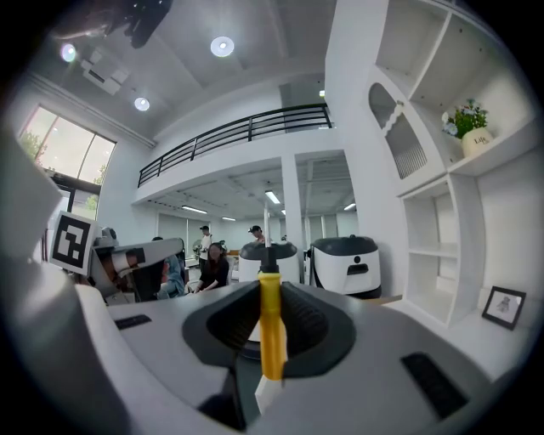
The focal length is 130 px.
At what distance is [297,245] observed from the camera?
1.647m

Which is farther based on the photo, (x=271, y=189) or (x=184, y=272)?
(x=271, y=189)

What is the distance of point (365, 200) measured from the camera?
1.257m

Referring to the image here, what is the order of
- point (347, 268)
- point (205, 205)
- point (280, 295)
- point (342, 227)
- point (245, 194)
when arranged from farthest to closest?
1. point (342, 227)
2. point (205, 205)
3. point (245, 194)
4. point (347, 268)
5. point (280, 295)

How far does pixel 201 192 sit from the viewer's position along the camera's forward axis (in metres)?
3.444

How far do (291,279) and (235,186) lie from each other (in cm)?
283.0

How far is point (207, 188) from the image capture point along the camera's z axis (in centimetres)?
324.5

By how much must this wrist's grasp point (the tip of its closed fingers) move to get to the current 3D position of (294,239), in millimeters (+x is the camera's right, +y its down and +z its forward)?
(278, 223, 1560)

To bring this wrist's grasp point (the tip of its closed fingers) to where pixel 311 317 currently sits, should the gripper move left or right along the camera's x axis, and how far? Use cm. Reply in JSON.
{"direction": "right", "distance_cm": 3.0}

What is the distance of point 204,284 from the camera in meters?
1.325

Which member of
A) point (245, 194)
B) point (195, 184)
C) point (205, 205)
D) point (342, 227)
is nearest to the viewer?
point (195, 184)

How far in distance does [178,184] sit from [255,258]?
2682mm

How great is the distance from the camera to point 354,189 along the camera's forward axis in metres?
1.544

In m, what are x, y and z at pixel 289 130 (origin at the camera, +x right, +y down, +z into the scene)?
(0.298, -1.715, 2.196)

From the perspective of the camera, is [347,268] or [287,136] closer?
[347,268]

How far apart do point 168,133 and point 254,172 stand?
3580 mm

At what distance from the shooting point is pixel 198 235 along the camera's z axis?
5.540m

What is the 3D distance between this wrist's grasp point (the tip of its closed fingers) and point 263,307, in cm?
2.6

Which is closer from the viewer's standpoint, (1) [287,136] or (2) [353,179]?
(2) [353,179]

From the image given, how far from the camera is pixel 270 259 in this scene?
0.109 metres

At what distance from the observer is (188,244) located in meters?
4.962

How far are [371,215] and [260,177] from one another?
2503 mm

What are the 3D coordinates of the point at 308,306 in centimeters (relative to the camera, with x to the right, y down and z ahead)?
(2.2, 5.5, 7.0)

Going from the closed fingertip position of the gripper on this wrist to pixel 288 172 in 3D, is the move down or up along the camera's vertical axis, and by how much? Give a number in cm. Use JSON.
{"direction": "up", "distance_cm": 72.6}

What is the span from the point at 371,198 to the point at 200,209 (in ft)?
16.627

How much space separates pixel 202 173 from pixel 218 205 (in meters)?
2.531

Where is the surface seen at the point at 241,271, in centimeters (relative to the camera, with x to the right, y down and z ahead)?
(-25.6, 42.2, 95.8)
